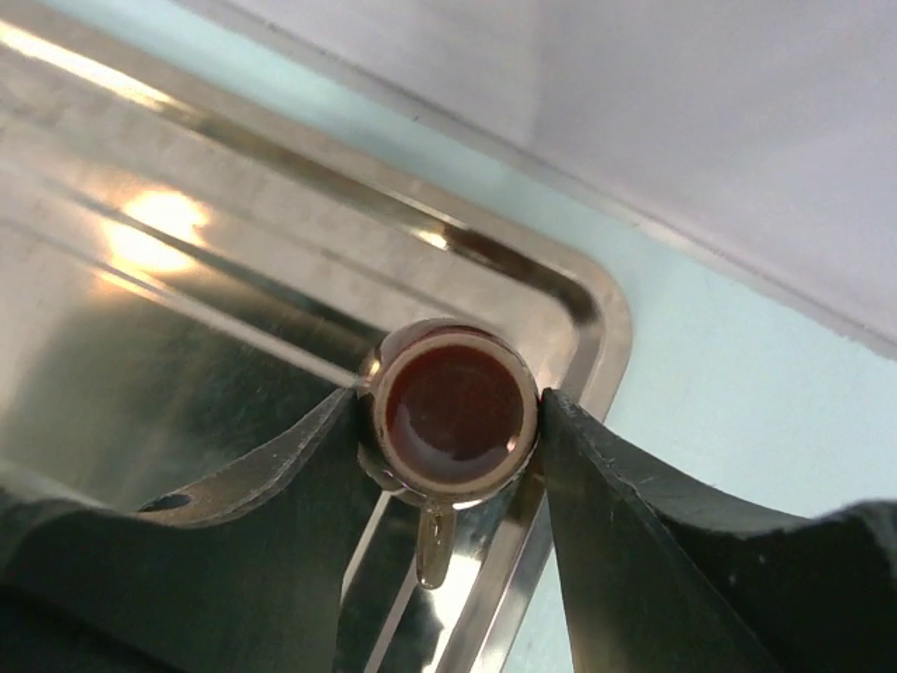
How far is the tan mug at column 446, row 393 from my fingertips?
approx 17 millimetres
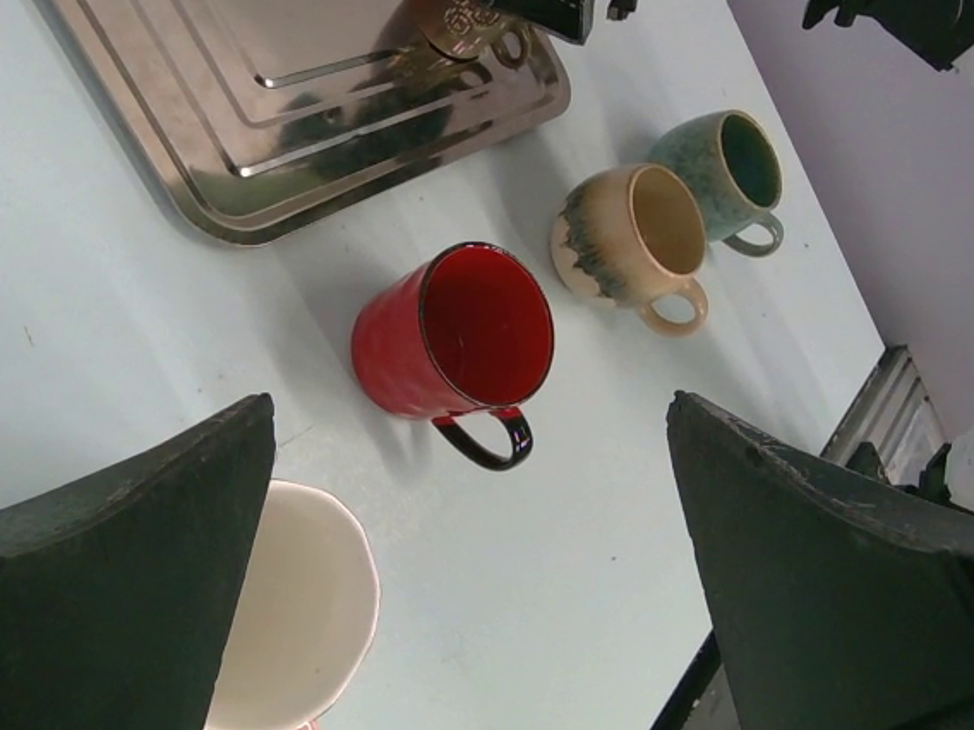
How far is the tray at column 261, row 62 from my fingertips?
approx 332 millimetres
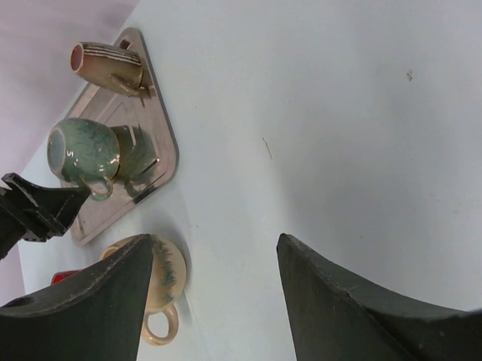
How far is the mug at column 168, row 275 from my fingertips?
approx 259 millimetres
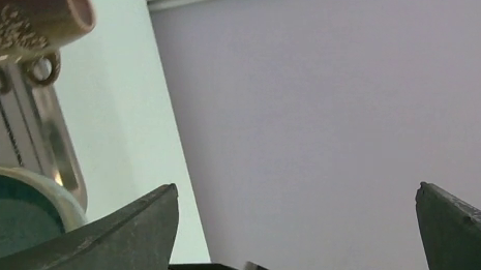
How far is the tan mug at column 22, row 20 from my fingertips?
approx 295 millimetres
